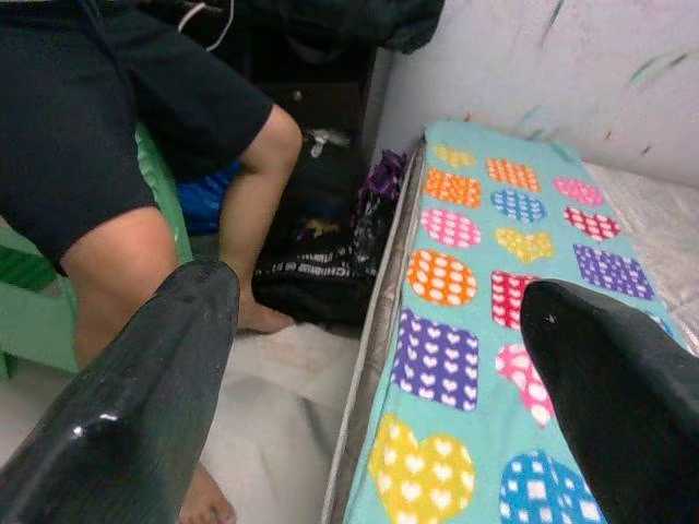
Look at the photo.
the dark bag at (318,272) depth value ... 1.126 m
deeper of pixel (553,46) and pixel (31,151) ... pixel (553,46)
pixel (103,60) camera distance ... 0.616 m
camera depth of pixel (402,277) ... 0.710 m
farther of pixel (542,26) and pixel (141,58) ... pixel (542,26)
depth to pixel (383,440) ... 0.472 m
